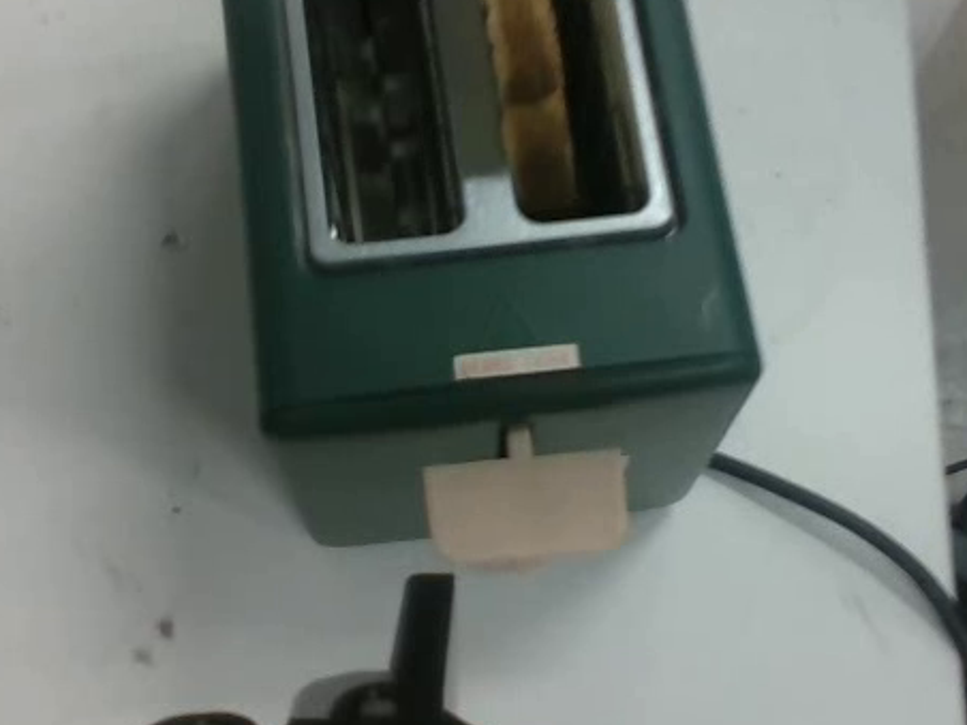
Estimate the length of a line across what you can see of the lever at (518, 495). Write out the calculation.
Physical span ≈ 5.1 cm
Endpoints: (424, 499), (627, 491)
Span in pixels = sqrt((627 - 424)^2 + (499 - 491)^2) = 203 px
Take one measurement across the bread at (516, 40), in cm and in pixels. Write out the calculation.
Physical span ≈ 1.6 cm
Endpoints: (491, 44), (557, 34)
Span in pixels = sqrt((557 - 491)^2 + (44 - 34)^2) = 67 px
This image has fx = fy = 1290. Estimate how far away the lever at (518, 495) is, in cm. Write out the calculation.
Distance = focal length * physical span / span in pixels = 1290 * 5.1 / 203 = 32.4 cm
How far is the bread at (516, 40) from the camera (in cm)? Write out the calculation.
Distance = focal length * physical span / span in pixels = 1290 * 1.6 / 67 = 30.8 cm
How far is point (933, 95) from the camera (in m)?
1.23
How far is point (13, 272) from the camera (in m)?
0.48
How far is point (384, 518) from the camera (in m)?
0.41
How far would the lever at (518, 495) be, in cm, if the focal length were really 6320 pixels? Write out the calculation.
Distance = focal length * physical span / span in pixels = 6320 * 5.1 / 203 = 158.8 cm
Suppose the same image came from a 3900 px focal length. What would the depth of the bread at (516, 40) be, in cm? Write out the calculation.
Distance = focal length * physical span / span in pixels = 3900 * 1.6 / 67 = 93.1 cm
